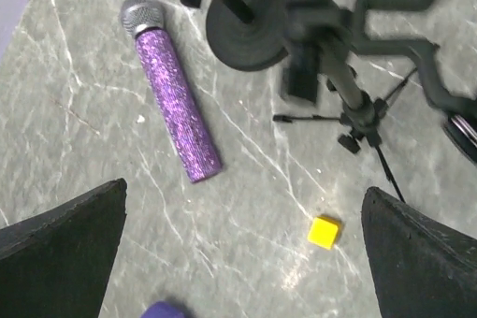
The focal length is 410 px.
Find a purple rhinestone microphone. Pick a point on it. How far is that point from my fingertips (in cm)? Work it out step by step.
Where the fingertips would meet: pixel (243, 192), depth ≈ 14.9 cm
Purple rhinestone microphone: pixel (140, 10), depth ≈ 47.0 cm
Ahead = object depth - fingertip depth = 47.0 - 14.9 = 32.1 cm
Right of the fingertips ≈ -13.3 cm
Down from the fingertips ≈ -17.4 cm
Straight-line distance = sqrt(ahead^2 + right^2 + down^2) = sqrt(32.1^2 + (-13.3)^2 + (-17.4)^2) = 38.9 cm
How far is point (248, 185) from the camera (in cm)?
45.8
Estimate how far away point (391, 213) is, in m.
0.116
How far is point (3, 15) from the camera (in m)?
0.581
